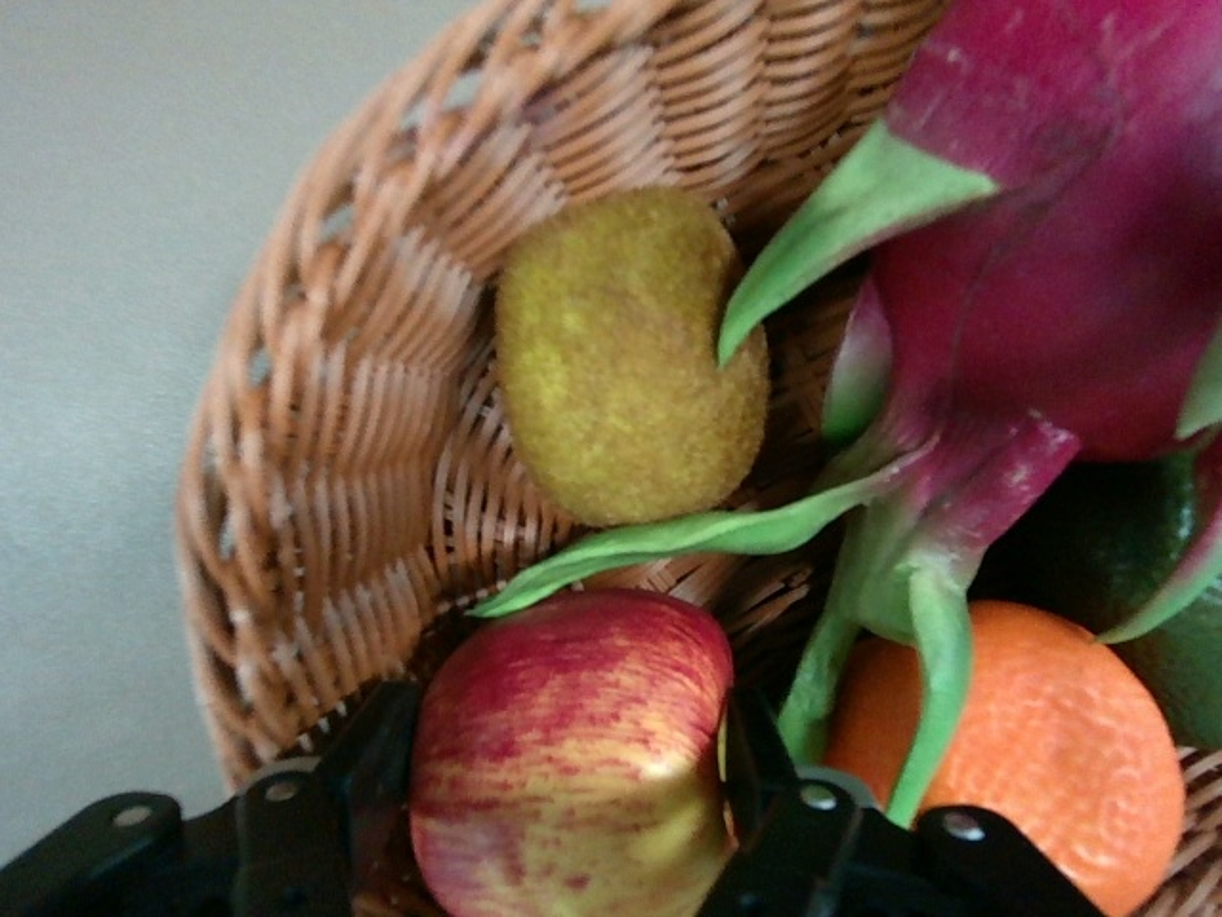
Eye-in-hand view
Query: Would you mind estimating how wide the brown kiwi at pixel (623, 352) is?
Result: about 4.3 cm
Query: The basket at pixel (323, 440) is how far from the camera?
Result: about 13.5 cm
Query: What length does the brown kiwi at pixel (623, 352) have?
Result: about 6.2 cm
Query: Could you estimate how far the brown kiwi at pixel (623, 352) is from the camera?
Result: about 13.5 cm
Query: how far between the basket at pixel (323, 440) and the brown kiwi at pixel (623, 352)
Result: about 5.7 cm
